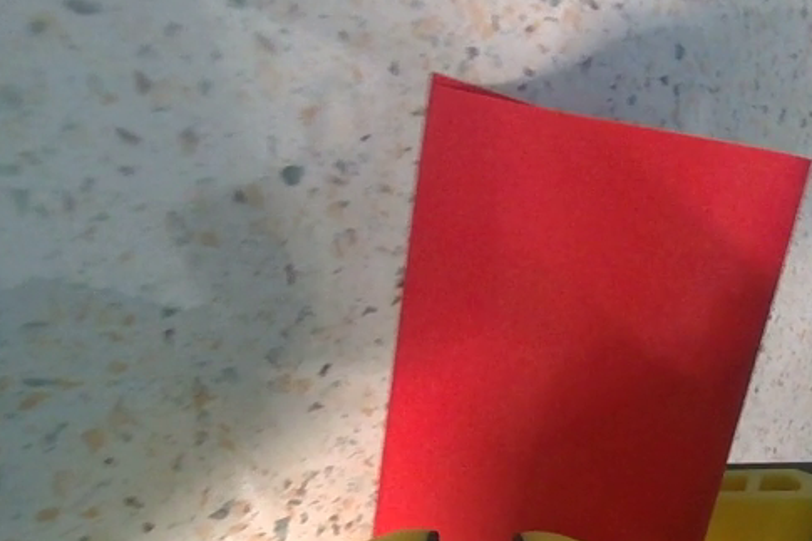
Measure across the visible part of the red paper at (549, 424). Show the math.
Real size ≈ 6.2 cm
Edges: (392, 389), (723, 464)
Size in the image = √((723 - 392)² + (464 - 389)²) = 339 px
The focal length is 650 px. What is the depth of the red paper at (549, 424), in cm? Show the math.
Distance from the camera = focal length · real size / size in the image = 650 · 6.2 / 339 = 11.9 cm
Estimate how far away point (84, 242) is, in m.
0.08
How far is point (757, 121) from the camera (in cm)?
19.9
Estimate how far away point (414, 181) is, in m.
0.11
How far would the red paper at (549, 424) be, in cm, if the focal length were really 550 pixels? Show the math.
Distance from the camera = focal length · real size / size in the image = 550 · 6.2 / 339 = 10.1 cm
